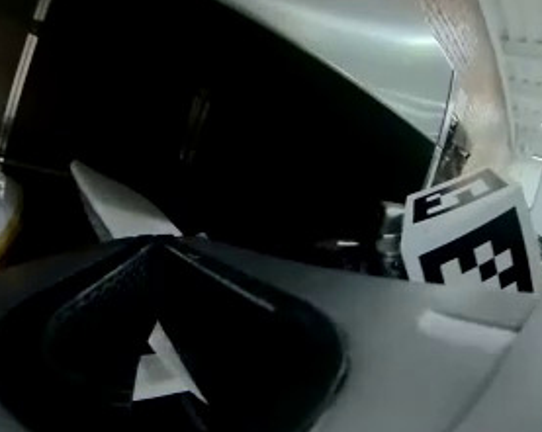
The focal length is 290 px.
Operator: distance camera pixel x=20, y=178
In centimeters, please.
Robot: Depth: 36.6 cm.
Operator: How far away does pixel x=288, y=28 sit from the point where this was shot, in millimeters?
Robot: The depth is 113 mm.
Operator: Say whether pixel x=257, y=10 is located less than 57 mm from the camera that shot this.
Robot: no
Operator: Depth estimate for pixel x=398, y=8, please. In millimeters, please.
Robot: Estimated at 166 mm.
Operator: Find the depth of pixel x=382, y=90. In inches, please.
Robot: Roughly 7.4 in.
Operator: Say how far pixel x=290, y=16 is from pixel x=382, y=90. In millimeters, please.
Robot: Looks like 99 mm.
